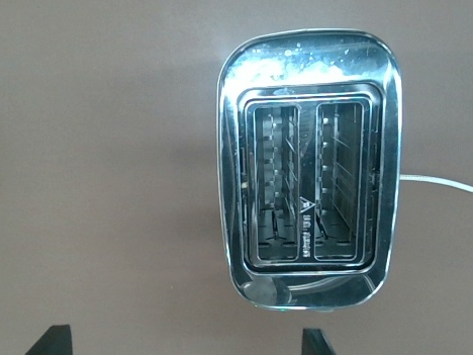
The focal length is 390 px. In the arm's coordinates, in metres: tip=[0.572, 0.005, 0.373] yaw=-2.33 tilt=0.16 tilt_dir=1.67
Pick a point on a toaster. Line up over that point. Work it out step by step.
Toaster: at (309, 167)
Where the gripper would land: (225, 209)
Offset right in the image ~ 0.073 m
Offset up in the image ~ 0.039 m
Image right, in the arm's axes = (cos(yaw), sin(yaw)) = (cos(-2.33), sin(-2.33)) = (-0.688, -0.725)
Image up, in the arm's axes = (-sin(yaw), cos(yaw)) = (0.725, -0.688)
Move = offset right * image right + offset up * image up = 0.073 * (-0.688, -0.725) + 0.039 * (0.725, -0.688) = (-0.022, -0.080) m
Target = tip + move = (0.572, 0.005) + (-0.022, -0.080) = (0.550, -0.075) m
Length of the move = sqrt((-0.022)**2 + (-0.080)**2) = 0.083 m
Lined up already (within 0.02 m)? 0.083 >= 0.02, so no
